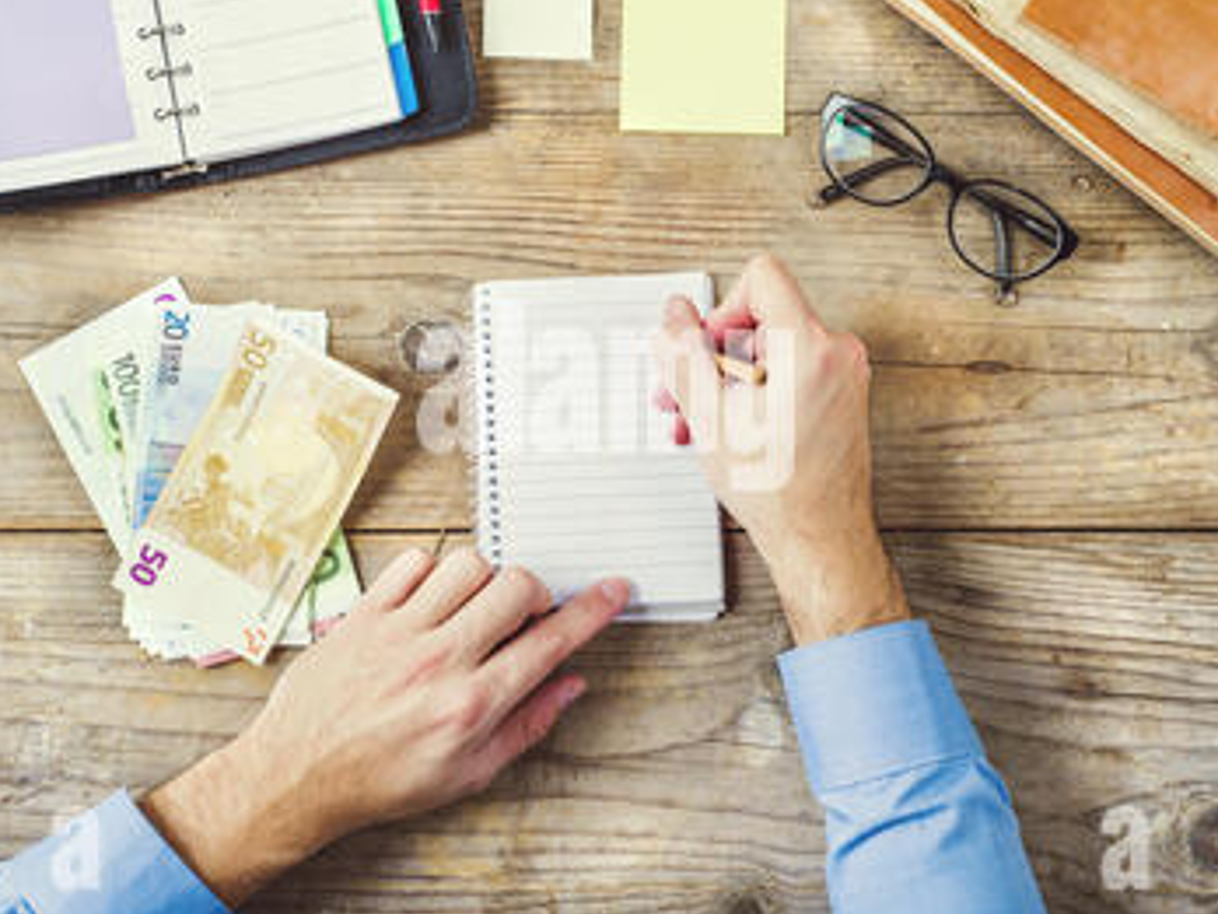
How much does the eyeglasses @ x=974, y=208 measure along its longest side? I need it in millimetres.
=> It comes to about 123 mm.
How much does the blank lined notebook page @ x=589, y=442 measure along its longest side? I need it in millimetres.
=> It comes to about 151 mm.
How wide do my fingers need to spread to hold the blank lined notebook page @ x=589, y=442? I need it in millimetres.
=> Something like 86 mm.
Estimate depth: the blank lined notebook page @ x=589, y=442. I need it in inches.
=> 23.7 in or so.
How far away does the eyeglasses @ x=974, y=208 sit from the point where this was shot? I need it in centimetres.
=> About 61.8 cm from the camera.
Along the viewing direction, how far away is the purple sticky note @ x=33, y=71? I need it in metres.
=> 0.599 m, roughly.
